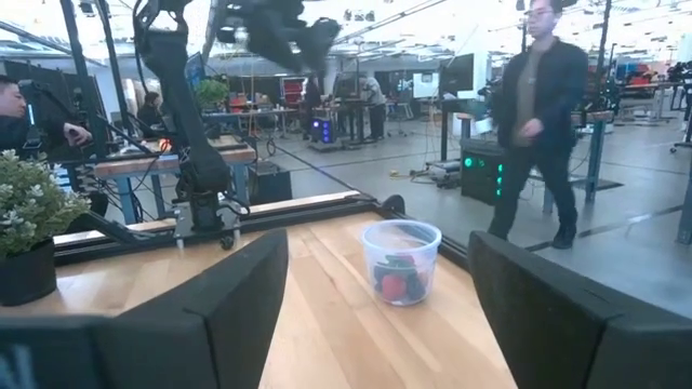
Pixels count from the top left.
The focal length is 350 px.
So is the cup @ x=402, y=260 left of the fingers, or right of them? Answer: Right.
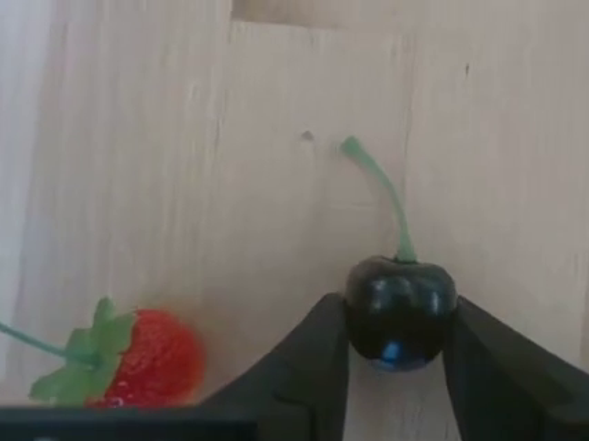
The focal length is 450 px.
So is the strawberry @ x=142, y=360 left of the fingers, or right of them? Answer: Left.
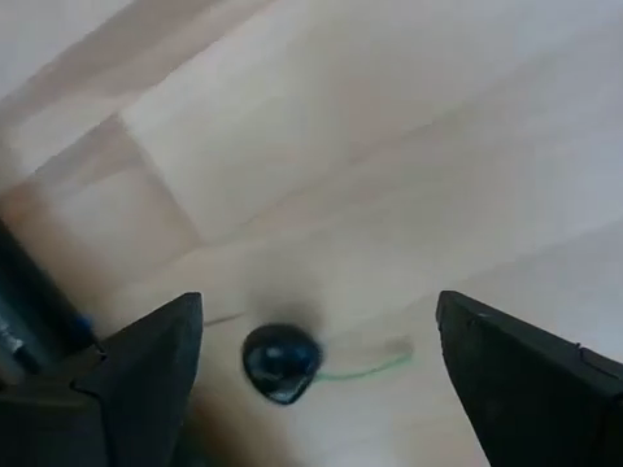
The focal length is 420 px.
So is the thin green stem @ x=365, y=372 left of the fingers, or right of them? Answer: Right.
